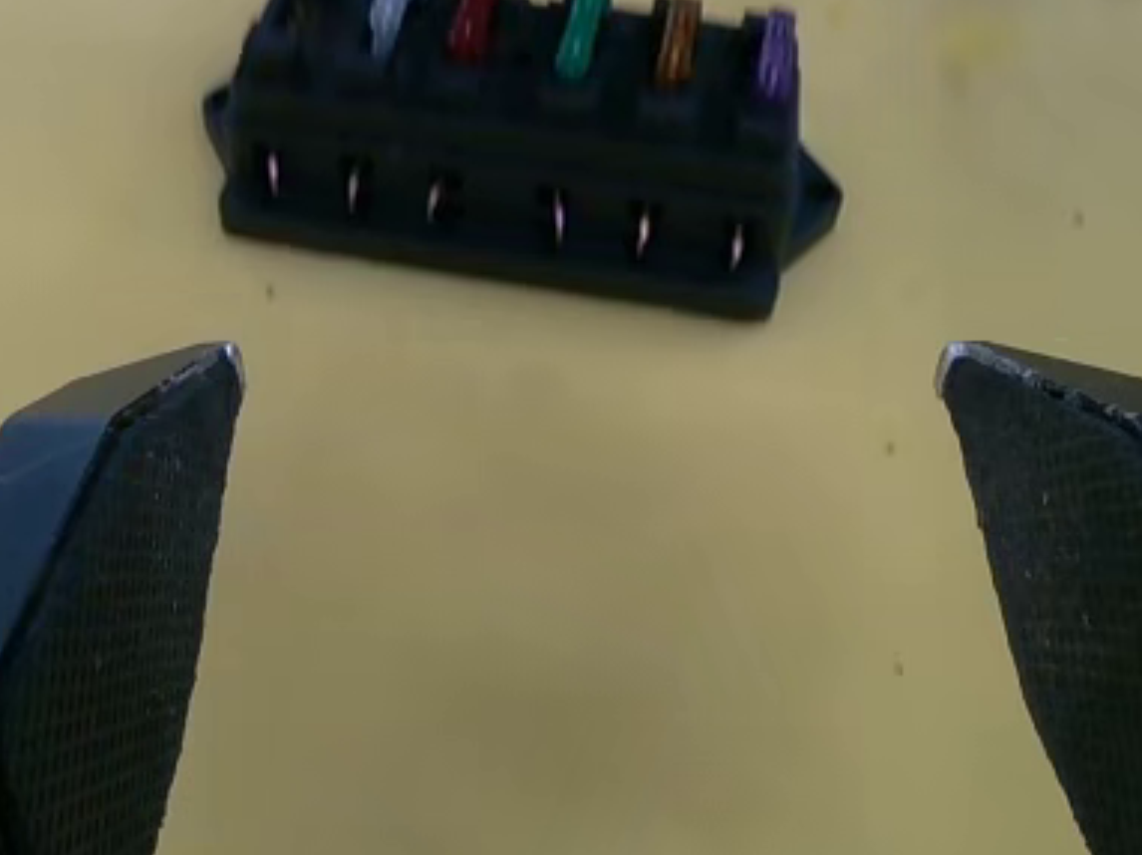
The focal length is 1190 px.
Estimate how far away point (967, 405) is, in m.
0.101
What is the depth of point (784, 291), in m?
0.207
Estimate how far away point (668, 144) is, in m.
0.189
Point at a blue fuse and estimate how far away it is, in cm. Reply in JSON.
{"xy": [775, 67], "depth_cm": 19.4}
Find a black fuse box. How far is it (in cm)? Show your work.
Position in the image: (617, 186)
Opposite edges: (232, 81), (831, 180)
Size in pixels = sqrt((831 - 232)^2 + (180 - 81)^2) = 607 px
True size: about 10.6 cm
Distance = focal length * true size / size in pixels = 1190 * 10.6 / 607 = 20.8 cm
